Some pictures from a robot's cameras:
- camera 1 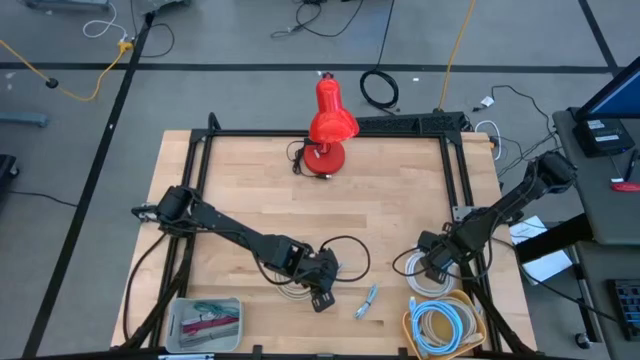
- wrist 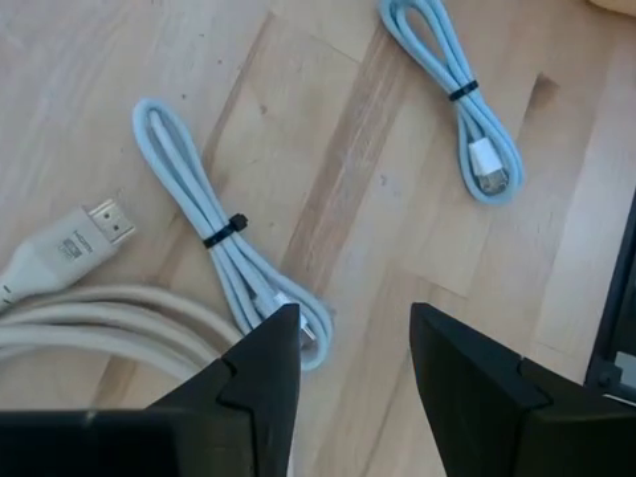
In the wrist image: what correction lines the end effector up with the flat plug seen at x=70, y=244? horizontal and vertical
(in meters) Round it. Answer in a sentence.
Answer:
For the TCP to aim directly at the flat plug seen at x=70, y=244, the required in-plane correction is 0.09 metres to the left and 0.01 metres up.
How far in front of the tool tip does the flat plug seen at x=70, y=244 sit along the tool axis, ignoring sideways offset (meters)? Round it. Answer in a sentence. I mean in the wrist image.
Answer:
The fingertips would come level with the flat plug seen at x=70, y=244 after a forward move of 0.04 metres.
